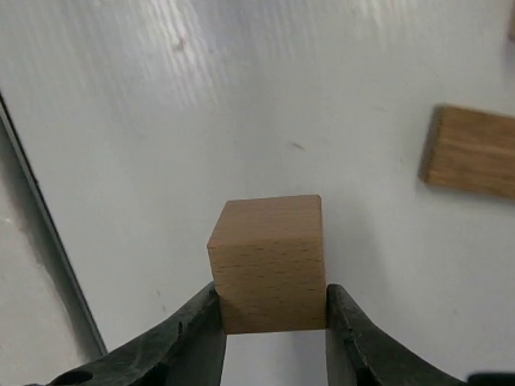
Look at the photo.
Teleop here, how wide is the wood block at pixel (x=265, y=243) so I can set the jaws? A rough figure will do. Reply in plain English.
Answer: 3 cm wide.
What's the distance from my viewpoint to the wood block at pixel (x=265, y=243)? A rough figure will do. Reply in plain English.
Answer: Roughly 12 cm from the viewpoint.
